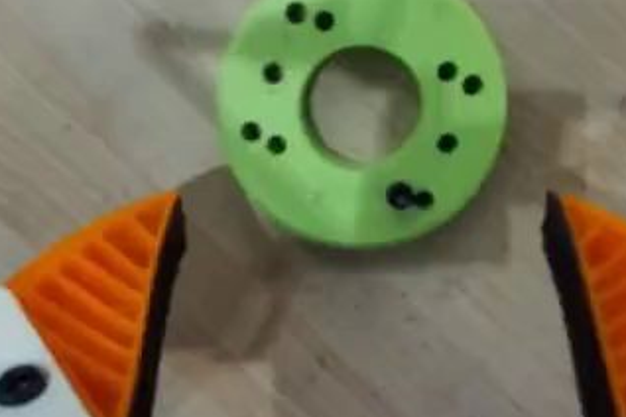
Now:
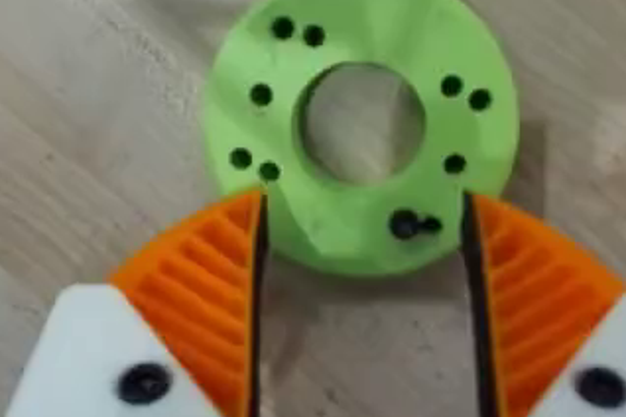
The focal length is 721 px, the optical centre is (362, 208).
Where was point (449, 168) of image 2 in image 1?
[442, 146]
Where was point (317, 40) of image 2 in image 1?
[327, 25]
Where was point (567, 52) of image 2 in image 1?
[551, 47]
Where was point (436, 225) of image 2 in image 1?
[428, 198]
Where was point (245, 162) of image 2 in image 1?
[254, 135]
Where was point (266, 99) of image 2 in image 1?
[277, 77]
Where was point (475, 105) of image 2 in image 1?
[467, 89]
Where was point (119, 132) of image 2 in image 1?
[135, 106]
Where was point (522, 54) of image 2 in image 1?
[511, 47]
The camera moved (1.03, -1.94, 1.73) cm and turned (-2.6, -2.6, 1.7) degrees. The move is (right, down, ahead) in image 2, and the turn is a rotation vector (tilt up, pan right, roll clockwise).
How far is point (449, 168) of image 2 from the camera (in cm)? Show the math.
Match in image 1: (442, 146)
Lens distortion: small
With the camera's turn undone = (442, 146) rotated by (2.6, 2.6, -1.7) degrees = (473, 110)
Shift in y = 110 - 168 = -58 px
Pixels from centre = 110 - 208 = -98 px
Depth = (focal length * move down - pixels from centre * move ahead) / shift = (721 * (-1.94) - (-98) * 1.73) / (-58) = (-1398.74 - (-169.54)) / (-58) = -1229.2 / (-58) = 21.2 cm
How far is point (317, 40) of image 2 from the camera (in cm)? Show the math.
Match in image 1: (327, 25)
Lens distortion: small
With the camera's turn undone = (327, 25) rotated by (2.6, 2.6, -1.7) degrees = (354, -9)
Shift in y = -9 - 40 = -49 px
Pixels from centre = -9 - 208 = -217 px
Depth = (focal length * move down - pixels from centre * move ahead) / shift = (721 * (-1.94) - (-217) * 1.73) / (-49) = (-1398.74 - (-375.41)) / (-49) = -1023.33 / (-49) = 20.9 cm
